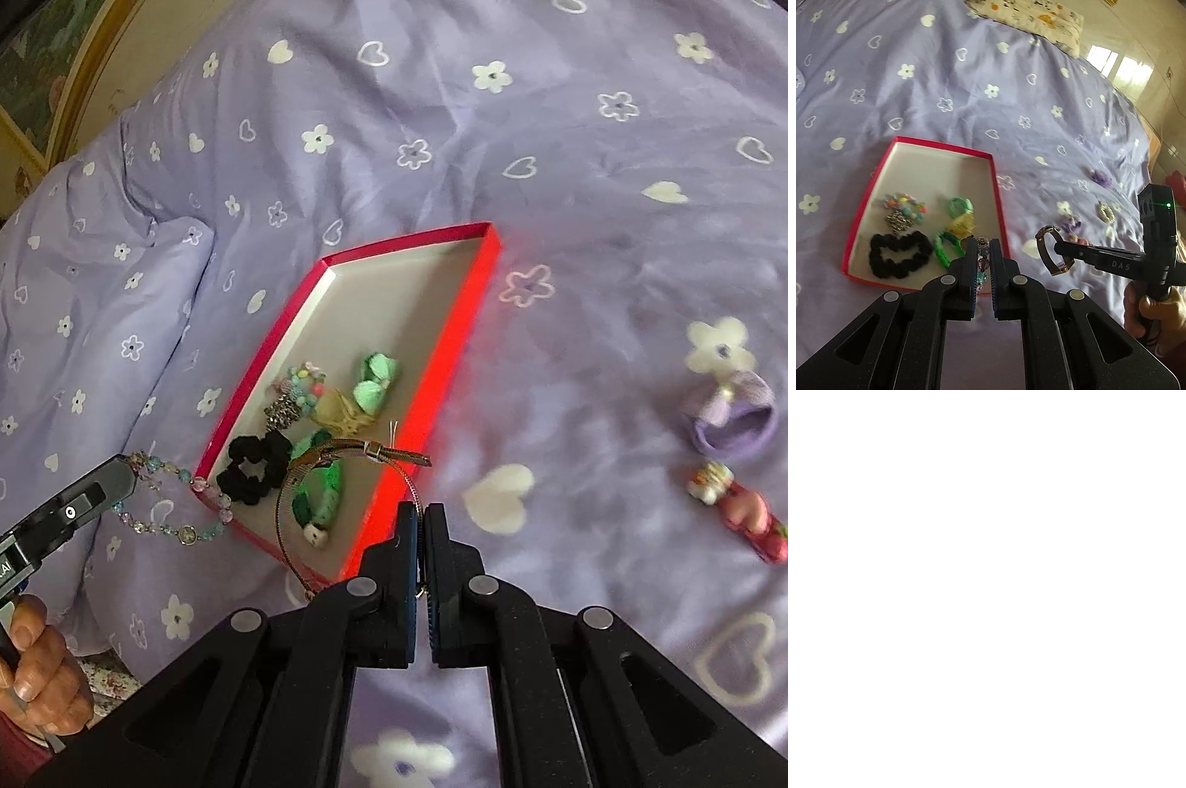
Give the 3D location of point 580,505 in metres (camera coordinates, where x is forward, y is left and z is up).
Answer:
(0.148, -0.085, -0.050)

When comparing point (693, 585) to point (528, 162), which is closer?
point (693, 585)

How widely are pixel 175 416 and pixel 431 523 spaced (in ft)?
1.558

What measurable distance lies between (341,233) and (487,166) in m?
0.192

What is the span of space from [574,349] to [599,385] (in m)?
0.030

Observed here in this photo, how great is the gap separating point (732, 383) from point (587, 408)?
0.079 meters

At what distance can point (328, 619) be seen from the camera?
6.5 centimetres

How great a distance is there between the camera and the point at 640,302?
0.602 feet

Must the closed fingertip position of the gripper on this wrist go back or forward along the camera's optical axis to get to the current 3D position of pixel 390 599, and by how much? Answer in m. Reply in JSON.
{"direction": "back", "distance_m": 0.050}

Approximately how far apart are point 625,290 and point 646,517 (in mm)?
142

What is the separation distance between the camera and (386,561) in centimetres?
9.2

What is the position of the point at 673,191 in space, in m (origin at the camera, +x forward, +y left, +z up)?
(0.195, -0.211, 0.162)

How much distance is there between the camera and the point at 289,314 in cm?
38.2

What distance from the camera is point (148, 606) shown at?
0.268 m

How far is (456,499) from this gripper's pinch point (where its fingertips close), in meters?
0.066

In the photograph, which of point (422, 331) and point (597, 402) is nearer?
point (597, 402)

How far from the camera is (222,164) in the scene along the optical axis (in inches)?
19.60

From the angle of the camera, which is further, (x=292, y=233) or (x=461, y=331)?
(x=292, y=233)

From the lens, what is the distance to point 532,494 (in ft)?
0.544

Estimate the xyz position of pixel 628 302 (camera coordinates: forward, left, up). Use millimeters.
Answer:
(189, -141, 58)

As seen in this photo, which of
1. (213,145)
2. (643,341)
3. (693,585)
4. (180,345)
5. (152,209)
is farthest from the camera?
(152,209)

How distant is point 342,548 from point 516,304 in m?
0.198

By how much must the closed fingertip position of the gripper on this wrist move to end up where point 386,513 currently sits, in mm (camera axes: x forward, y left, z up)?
(67, 13, -20)

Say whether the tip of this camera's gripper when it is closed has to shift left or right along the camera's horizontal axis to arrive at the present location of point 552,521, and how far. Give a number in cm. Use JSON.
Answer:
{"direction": "right", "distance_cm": 6.4}

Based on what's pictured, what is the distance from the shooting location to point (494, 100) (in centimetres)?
31.1

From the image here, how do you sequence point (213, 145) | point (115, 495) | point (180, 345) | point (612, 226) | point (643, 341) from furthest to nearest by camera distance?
point (180, 345) > point (213, 145) > point (612, 226) > point (643, 341) > point (115, 495)

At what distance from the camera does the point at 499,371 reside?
0.221 m
